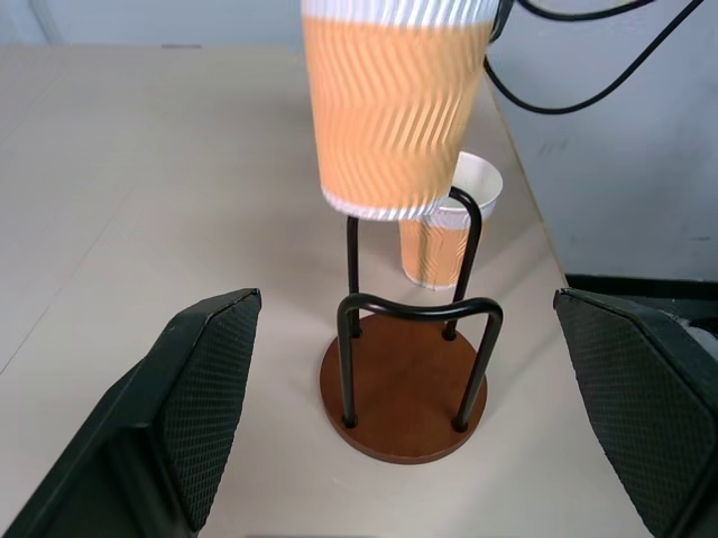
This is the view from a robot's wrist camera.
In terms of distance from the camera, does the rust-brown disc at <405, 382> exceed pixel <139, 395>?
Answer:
yes
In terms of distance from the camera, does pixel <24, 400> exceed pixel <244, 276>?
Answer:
no
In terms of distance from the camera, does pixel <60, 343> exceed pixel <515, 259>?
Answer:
no
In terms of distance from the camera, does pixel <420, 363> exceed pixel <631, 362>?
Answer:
yes
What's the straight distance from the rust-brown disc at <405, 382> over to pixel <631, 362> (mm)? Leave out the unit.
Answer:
210
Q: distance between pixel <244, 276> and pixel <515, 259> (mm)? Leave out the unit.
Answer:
220
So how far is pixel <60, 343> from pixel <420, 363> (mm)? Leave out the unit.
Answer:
252
